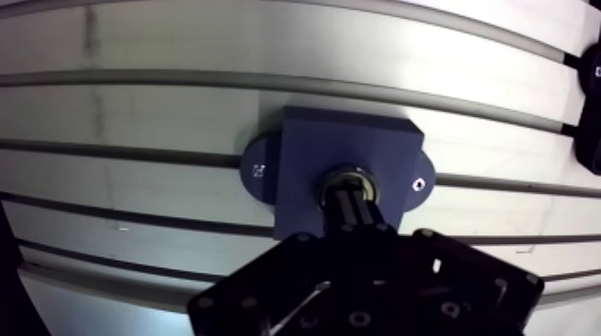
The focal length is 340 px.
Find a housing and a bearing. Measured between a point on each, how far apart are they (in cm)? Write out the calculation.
Housing: at (349, 138), depth ≈ 17.2 cm
Bearing: at (351, 170), depth ≈ 17.7 cm
Offset in the image plane ≈ 1.6 cm
Depth offset = 17.7 - 17.2 = 0.5 cm
Total distance = √(offset in the image plane² + depth offset²) = √(1.6² + 0.5²) = 1.7 cm
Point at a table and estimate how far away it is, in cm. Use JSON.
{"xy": [179, 54], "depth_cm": 17.6}
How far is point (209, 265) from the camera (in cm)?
24.4
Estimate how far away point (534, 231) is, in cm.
23.1
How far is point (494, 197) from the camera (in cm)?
21.6
